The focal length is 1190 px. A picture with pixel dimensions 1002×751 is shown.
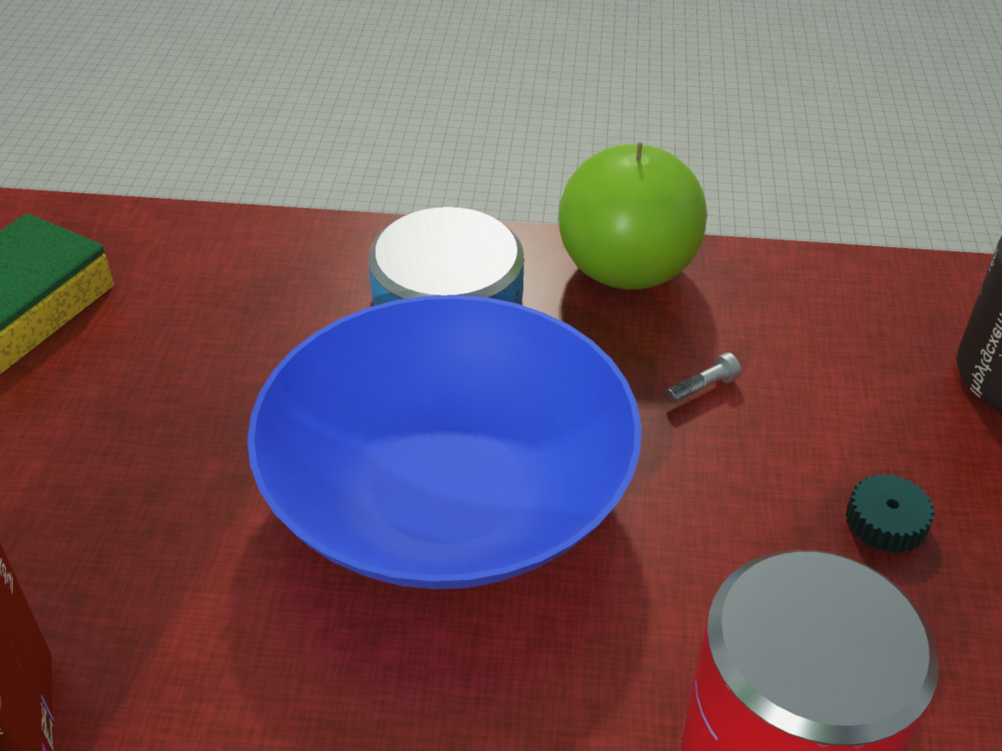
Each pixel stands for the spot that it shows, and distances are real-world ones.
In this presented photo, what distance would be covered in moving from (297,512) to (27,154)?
2.042m

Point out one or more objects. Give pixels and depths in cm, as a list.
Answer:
- bolt (720,370): 61.7 cm
- bowl (444,441): 58.9 cm

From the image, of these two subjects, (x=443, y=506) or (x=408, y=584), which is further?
(x=443, y=506)

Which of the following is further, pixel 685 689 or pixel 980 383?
pixel 980 383

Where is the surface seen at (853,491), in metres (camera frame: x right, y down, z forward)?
(0.164, 0.054, 0.555)

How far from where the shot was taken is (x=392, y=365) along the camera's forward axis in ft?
1.977

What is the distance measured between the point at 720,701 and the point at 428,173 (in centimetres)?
198.1

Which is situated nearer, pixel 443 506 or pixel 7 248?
pixel 443 506

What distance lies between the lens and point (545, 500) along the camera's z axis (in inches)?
22.07

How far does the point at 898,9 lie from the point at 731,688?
2734 millimetres

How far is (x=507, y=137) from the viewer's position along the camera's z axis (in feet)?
7.822

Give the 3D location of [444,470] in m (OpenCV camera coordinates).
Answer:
(-0.027, 0.046, 0.575)

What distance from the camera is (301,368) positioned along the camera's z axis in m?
0.574

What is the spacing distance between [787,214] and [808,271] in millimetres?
1570

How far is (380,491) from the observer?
565 mm

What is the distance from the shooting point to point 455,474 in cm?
57.3

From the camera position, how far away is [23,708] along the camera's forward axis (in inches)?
17.14

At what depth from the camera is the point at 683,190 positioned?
25.00 inches
